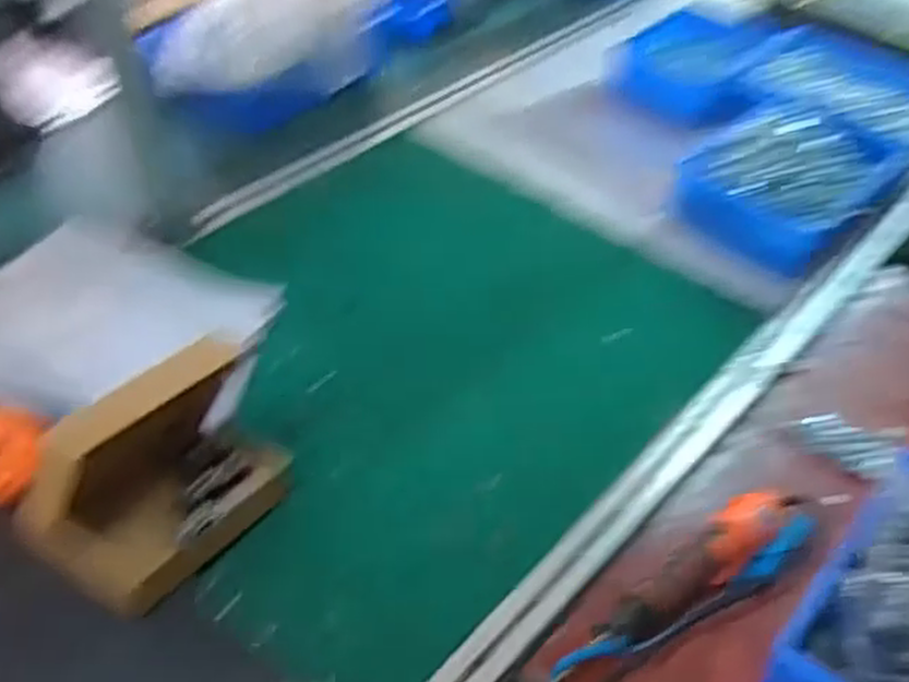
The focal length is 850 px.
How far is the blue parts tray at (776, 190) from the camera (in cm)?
112.9
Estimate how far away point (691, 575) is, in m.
0.75
